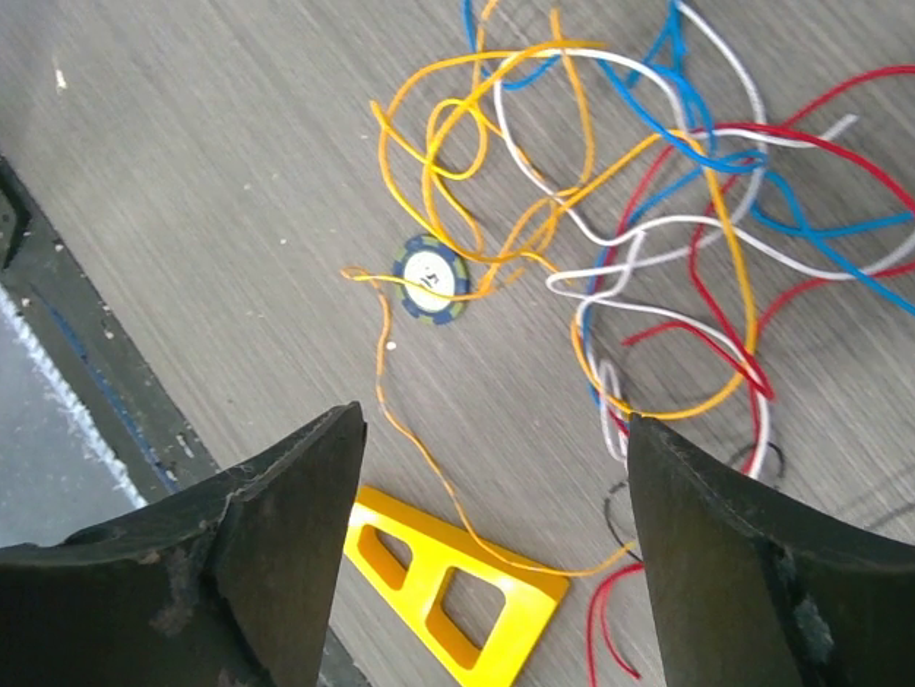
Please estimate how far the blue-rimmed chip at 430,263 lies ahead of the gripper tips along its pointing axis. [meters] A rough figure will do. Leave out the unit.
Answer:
0.12
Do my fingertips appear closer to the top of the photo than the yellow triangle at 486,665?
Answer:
yes
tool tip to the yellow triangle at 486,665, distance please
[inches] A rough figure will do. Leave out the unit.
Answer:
9
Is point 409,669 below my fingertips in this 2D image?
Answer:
yes
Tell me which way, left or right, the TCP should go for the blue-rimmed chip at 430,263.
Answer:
left
